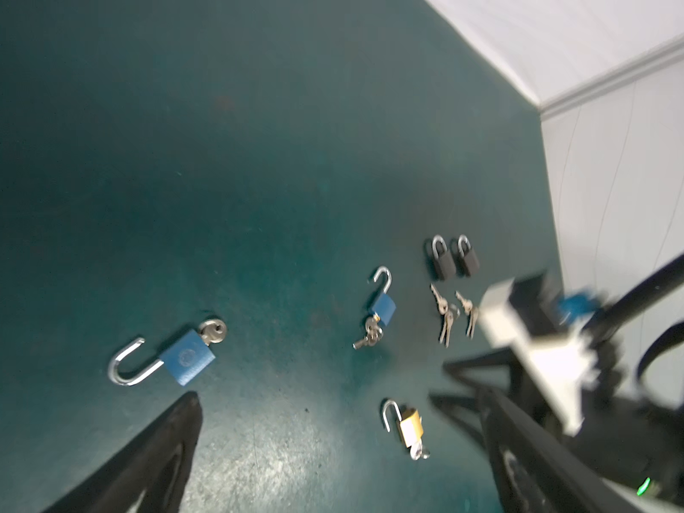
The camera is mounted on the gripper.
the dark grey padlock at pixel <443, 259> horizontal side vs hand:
right
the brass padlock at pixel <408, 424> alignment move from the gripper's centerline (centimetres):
right: 7.3, then down: 19.4
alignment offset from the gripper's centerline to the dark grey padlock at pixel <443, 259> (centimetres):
right: 13.5, then down: 8.9
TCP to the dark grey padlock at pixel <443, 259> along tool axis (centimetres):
25.5
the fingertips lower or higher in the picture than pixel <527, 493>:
higher
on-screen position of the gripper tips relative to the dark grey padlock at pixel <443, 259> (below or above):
below
